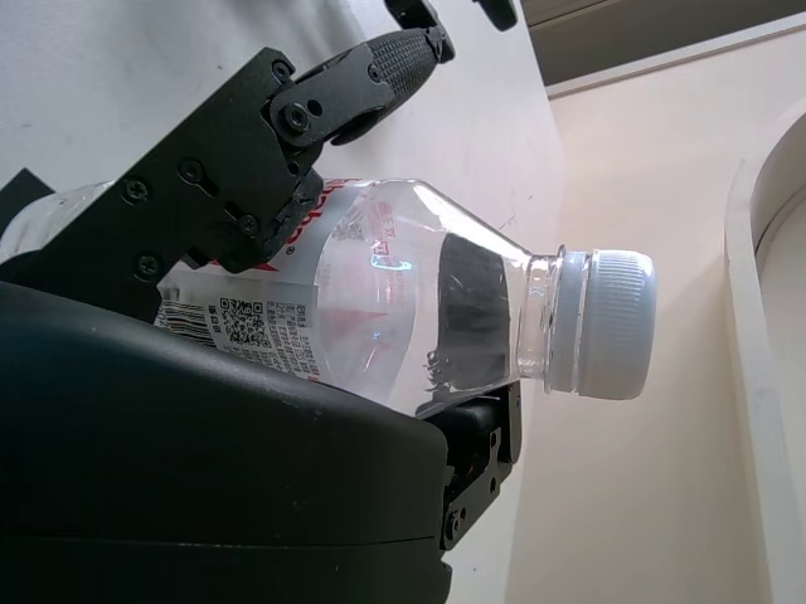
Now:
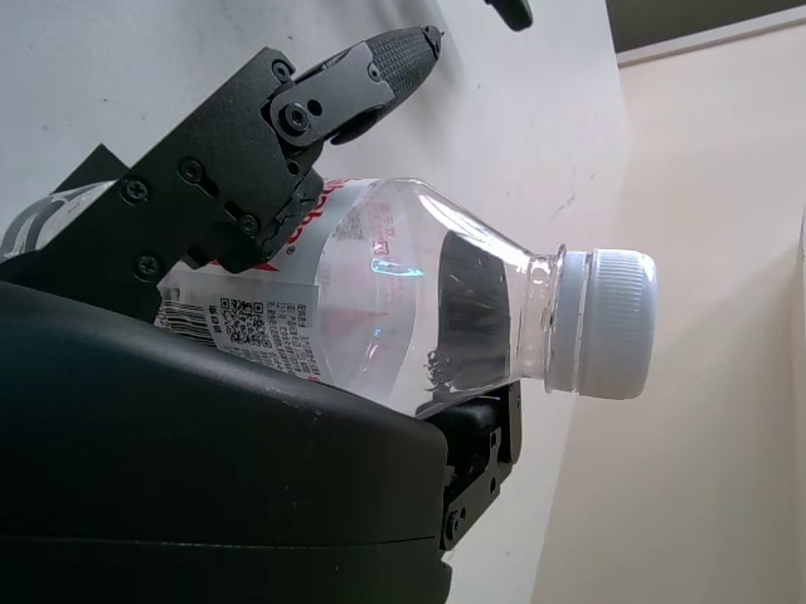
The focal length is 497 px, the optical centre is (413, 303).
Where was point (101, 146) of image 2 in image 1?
[24, 170]
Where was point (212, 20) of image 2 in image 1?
[139, 50]
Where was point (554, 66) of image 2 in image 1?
[486, 95]
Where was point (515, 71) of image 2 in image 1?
[448, 100]
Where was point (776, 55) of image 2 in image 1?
[686, 84]
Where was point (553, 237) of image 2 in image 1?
hidden
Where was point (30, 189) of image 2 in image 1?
out of view
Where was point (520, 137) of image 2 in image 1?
[458, 162]
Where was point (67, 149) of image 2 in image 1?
out of view
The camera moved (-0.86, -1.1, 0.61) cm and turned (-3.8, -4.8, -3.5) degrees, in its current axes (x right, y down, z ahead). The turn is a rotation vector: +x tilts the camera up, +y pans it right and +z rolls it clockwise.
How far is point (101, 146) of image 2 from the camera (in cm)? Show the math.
In image 1: (24, 170)
Lens distortion: small
Without the rotation = (24, 170) rotated by (3.8, 4.8, 3.5) degrees = (89, 121)
Disparity in y = 121 - 146 = -25 px
Pixels from centre = 121 - 303 = -182 px
Depth = (focal length * move down - pixels from centre * move ahead) / disparity = (497 * (-1.1) - (-182) * 0.61) / (-25) = (-546.7 - (-111.02)) / (-25) = -435.68 / (-25) = 17.4 cm
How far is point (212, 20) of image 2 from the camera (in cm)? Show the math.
In image 1: (139, 50)
Lens distortion: small
Without the rotation = (139, 50) rotated by (3.8, 4.8, 3.5) degrees = (199, 3)
Disparity in y = 3 - 20 = -17 px
Pixels from centre = 3 - 303 = -300 px
Depth = (focal length * move down - pixels from centre * move ahead) / disparity = (497 * (-1.1) - (-300) * 0.61) / (-17) = (-546.7 - (-183)) / (-17) = -363.7 / (-17) = 21.4 cm
